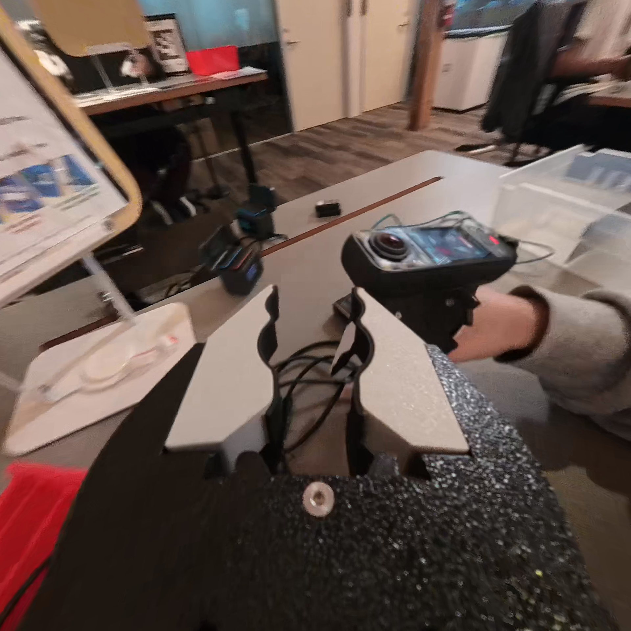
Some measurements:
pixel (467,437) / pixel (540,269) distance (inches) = 19.4
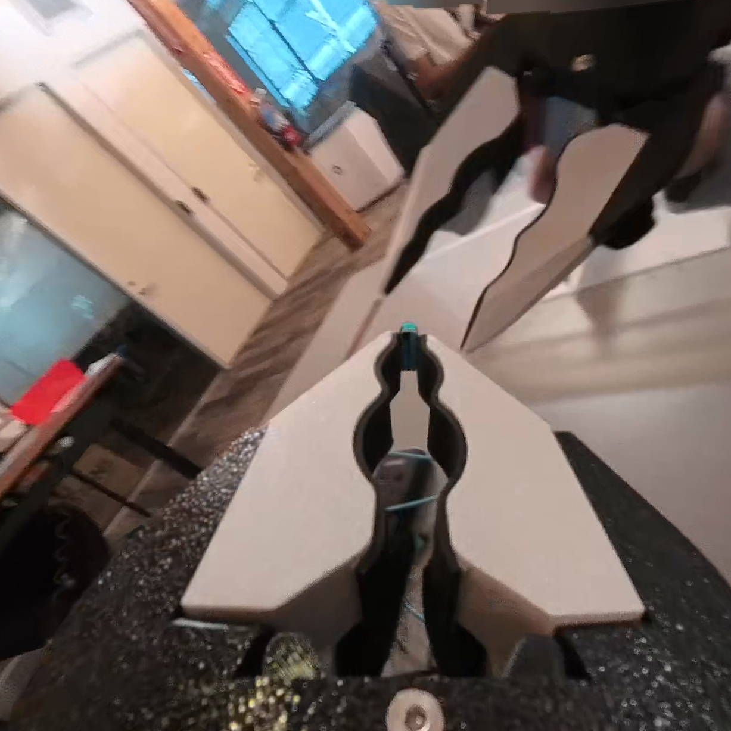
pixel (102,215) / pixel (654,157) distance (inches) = 183.9
